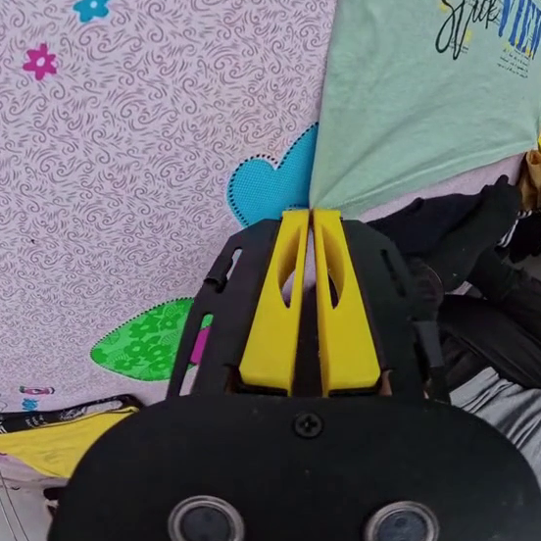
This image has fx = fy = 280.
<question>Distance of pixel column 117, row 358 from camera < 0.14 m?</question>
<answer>nope</answer>
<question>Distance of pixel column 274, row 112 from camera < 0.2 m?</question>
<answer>yep</answer>
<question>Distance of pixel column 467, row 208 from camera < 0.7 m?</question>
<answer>yep</answer>
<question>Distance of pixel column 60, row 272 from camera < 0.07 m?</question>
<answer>nope</answer>
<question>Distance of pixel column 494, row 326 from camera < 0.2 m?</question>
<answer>nope</answer>
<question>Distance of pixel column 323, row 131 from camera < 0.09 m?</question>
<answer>nope</answer>
